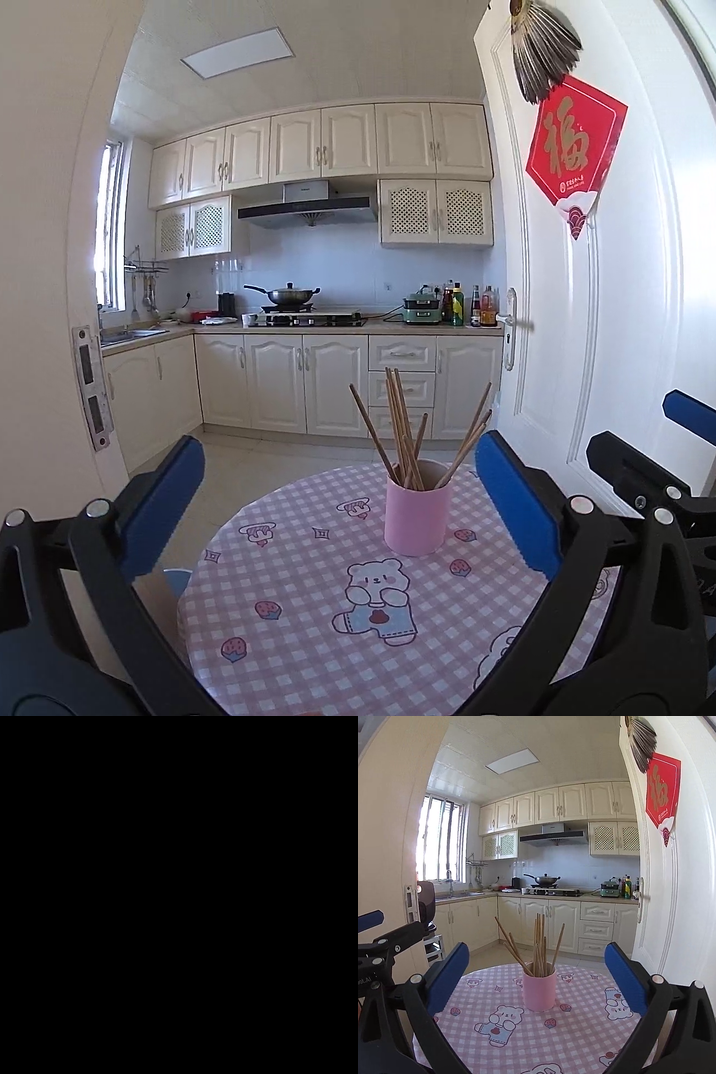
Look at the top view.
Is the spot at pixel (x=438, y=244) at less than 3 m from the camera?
yes
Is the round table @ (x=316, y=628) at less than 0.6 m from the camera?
yes
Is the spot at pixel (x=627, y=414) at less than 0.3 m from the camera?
no
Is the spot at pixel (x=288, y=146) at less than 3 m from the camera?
yes
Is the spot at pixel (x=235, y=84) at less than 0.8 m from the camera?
no
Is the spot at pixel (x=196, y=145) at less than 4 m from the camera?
yes
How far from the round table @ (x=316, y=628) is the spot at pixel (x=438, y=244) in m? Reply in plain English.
About 2.1 m apart.
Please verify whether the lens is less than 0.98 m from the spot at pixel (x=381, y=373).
no
